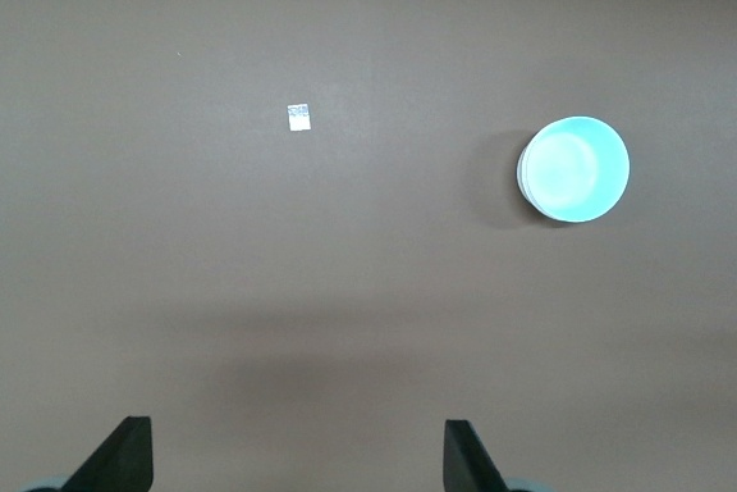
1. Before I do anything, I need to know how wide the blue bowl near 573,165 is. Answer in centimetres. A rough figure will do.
It measures about 13 centimetres.
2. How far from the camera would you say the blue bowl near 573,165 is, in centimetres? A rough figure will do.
Looks like 61 centimetres.
